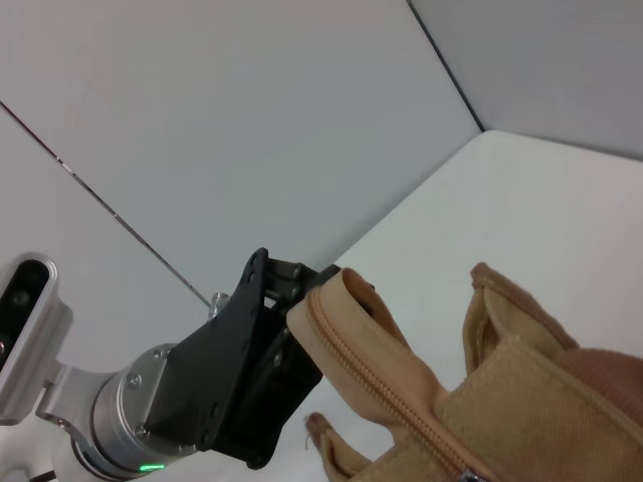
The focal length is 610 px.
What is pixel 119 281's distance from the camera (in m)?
0.699

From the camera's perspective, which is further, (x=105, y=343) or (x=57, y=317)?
(x=105, y=343)

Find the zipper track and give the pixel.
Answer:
(377,381)

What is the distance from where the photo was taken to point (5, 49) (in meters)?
0.582

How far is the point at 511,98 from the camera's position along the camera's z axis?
659 millimetres

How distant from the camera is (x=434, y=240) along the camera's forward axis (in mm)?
649

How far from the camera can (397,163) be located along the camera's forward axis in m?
0.763

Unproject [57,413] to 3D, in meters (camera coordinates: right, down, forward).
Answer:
(-0.142, 0.090, 0.322)

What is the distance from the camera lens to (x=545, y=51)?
55.4 cm

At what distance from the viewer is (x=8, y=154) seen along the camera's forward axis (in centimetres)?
61.5

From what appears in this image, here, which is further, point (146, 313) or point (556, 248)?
point (146, 313)

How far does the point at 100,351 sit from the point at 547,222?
0.513 meters

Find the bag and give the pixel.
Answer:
[542,402]

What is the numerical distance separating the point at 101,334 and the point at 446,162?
0.470 metres

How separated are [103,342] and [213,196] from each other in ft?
0.706

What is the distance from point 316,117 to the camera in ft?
2.326

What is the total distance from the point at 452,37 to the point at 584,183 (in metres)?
0.223

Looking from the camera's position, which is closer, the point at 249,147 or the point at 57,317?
the point at 57,317

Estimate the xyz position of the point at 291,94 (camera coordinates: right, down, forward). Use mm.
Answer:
(-42, -167, 690)
